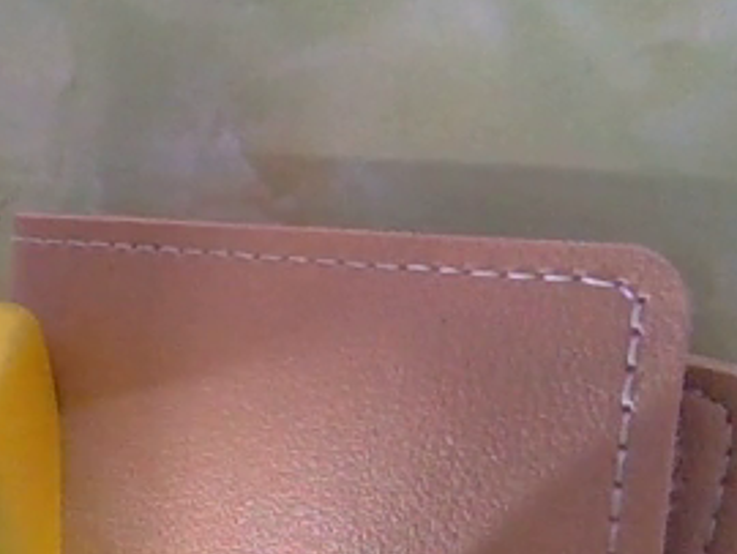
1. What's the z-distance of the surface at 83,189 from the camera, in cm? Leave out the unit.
12.6
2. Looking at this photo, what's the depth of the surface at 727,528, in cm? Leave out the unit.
9.0
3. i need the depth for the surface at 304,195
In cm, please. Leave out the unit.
11.1
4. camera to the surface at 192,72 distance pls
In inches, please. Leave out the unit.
4.6
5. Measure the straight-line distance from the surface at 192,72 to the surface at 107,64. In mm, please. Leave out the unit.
13
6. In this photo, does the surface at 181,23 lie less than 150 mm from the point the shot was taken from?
Yep.
